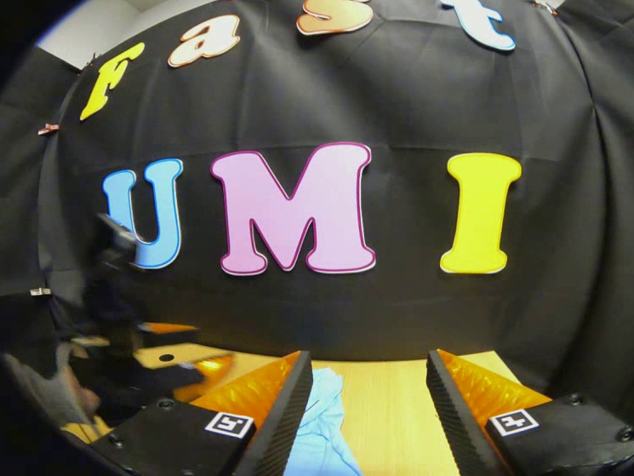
Between point <565, 106> and point <580, 320>, what's closest to the camera?
=> point <565, 106>
Let me know the depth of point <549, 272>.
=> 48.1 cm
Which lies at the greater depth: point <265, 316> or point <454, 173>?
=> point <265, 316>
depth from camera for point <211, 274>
=> 61.4 cm
More than 20 cm between the camera and point <507, 286>?
=> yes
